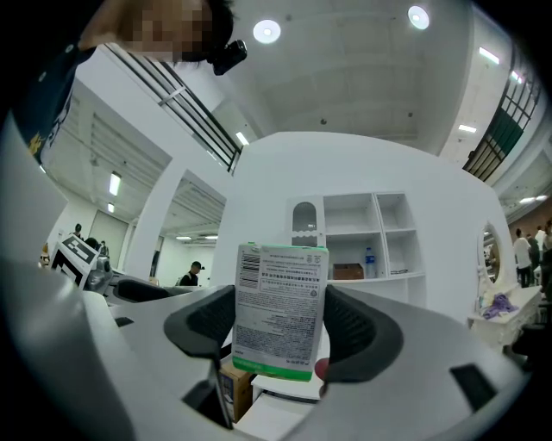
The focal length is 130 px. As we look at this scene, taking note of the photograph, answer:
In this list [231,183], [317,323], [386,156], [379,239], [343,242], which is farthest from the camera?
[231,183]

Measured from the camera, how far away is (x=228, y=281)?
151.3cm

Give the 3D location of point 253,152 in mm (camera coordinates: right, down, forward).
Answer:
(-514, -1467, 2516)

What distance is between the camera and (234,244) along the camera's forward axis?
67.53 inches

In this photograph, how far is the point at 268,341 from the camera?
0.074m

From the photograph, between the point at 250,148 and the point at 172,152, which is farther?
the point at 250,148

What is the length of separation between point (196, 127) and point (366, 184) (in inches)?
110.69

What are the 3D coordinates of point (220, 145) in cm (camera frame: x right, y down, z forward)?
(-116.2, -154.4, 230.6)

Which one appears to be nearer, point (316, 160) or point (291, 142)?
point (316, 160)

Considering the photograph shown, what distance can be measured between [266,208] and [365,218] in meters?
1.147

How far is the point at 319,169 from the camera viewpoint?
1575 millimetres

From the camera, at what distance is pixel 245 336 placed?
7.7 cm

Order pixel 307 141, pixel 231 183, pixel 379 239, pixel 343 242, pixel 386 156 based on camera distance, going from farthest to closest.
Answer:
pixel 231 183, pixel 307 141, pixel 386 156, pixel 343 242, pixel 379 239

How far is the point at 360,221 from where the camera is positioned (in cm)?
110.6

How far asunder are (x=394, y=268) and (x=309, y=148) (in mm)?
1872

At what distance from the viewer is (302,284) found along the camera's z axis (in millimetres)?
79

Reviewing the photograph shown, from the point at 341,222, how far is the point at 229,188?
191.7 centimetres

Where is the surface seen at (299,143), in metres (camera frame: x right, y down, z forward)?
(0.367, -1.319, 1.979)

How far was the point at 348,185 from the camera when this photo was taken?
4.316 ft

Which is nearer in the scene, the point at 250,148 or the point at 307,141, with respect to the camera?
the point at 307,141

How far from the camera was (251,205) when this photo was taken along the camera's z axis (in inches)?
73.06

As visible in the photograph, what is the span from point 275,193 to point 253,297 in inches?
67.23

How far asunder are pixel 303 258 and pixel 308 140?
233.7 cm
